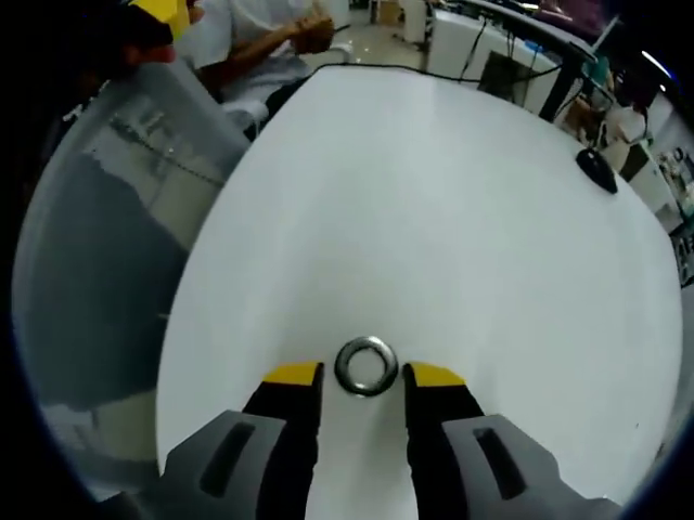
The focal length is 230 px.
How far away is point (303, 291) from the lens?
0.139m

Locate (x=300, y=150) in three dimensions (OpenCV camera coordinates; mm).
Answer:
(-49, -103, 186)

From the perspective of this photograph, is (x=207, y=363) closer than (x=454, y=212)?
Yes

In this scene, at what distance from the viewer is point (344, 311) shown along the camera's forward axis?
134mm

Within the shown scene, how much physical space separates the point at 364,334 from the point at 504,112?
1.106 ft

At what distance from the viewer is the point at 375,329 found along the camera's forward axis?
0.129 meters

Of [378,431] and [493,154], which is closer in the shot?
[378,431]

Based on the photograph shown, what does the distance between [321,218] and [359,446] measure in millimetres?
151

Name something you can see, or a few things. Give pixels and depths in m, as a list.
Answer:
- large metal washer (364, 366): 0.122 m
- white table (434, 196): 0.161 m

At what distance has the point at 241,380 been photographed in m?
0.119

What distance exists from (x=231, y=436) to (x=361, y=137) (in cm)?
22.5

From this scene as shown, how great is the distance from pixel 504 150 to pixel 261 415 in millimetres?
286

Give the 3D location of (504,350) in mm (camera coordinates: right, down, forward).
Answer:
(97, 56, 119)

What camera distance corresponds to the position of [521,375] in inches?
4.39

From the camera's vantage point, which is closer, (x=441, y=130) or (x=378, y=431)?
(x=378, y=431)

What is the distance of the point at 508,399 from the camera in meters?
0.107

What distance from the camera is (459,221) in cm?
15.3

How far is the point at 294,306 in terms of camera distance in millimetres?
136
